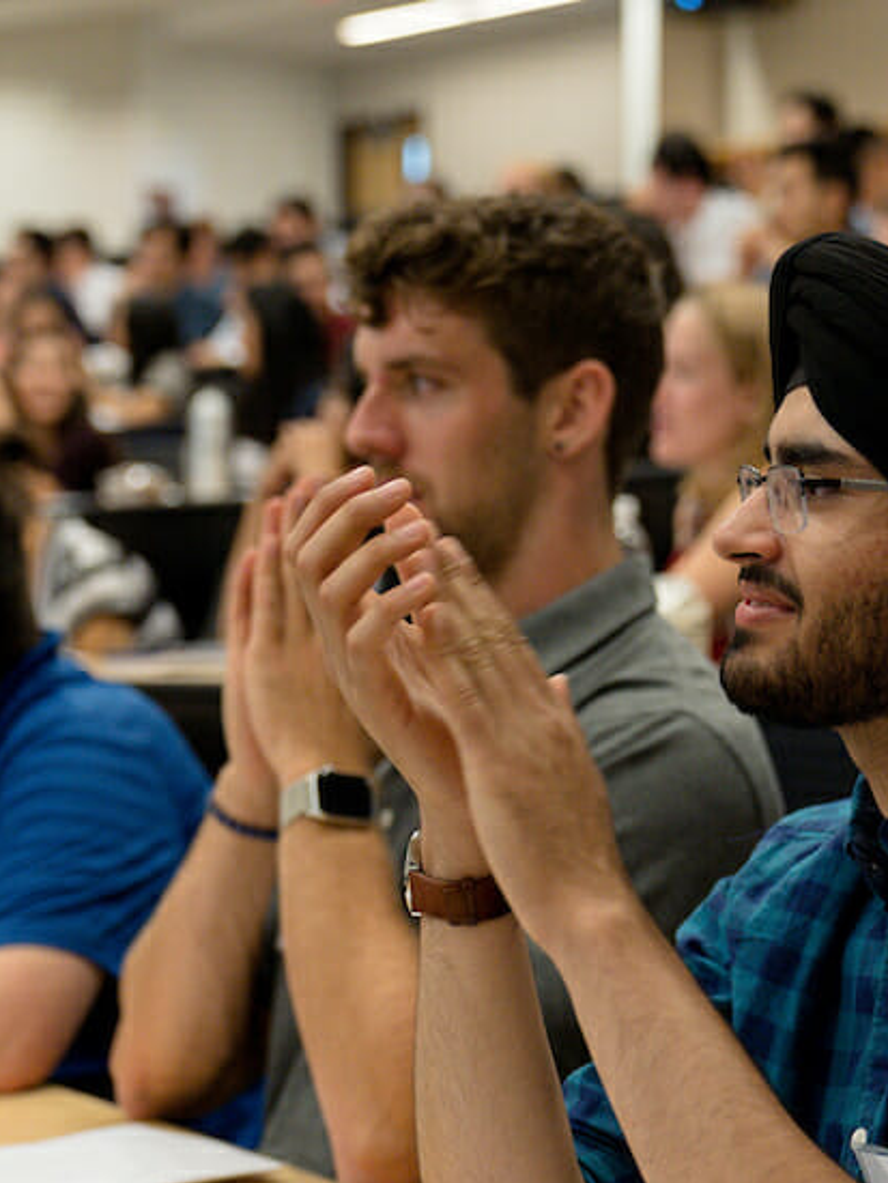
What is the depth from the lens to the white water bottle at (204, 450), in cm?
647.7
